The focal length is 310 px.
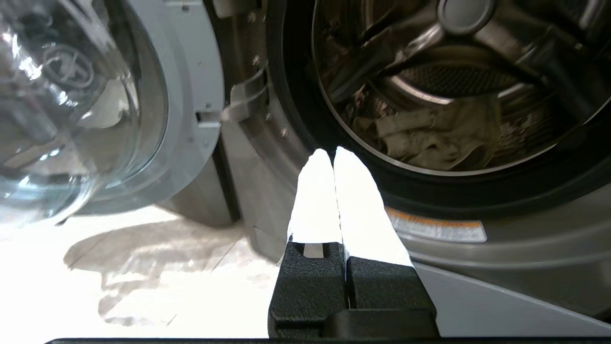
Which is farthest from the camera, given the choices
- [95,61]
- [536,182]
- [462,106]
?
[462,106]

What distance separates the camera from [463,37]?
2.428ft

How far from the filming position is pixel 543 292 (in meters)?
0.437

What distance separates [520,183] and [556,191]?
0.196 ft

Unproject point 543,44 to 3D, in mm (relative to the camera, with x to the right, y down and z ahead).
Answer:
(521, -284, 674)

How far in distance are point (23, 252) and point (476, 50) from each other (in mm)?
1290

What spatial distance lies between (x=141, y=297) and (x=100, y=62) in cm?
62.2

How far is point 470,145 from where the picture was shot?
566mm

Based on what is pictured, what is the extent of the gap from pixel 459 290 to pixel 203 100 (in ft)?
1.565

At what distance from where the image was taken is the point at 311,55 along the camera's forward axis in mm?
456

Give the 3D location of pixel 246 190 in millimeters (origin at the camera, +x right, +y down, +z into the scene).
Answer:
(-123, 35, 620)

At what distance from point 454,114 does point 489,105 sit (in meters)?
0.066

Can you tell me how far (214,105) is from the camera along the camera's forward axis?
1.345 feet

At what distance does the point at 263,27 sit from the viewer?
405mm

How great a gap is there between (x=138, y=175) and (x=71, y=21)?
24.0cm

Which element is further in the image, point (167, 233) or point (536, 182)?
point (167, 233)

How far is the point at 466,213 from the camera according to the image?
44.1 cm

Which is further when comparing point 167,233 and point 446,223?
point 167,233

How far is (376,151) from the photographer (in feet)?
1.825

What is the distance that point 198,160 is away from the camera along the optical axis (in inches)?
18.38

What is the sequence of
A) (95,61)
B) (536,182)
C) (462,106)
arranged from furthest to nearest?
(462,106), (536,182), (95,61)

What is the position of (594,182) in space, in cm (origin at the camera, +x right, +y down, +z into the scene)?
(32.3, 1.0, 34.5)

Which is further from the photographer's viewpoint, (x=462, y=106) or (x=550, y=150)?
(x=462, y=106)
